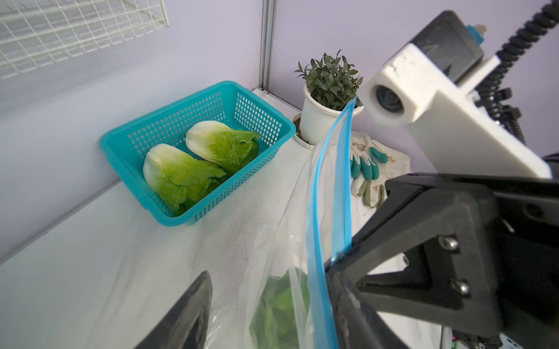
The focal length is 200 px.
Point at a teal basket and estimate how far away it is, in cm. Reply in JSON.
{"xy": [226, 103], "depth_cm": 58.4}
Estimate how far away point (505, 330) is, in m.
0.090
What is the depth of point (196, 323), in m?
0.077
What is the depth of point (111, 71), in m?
0.361
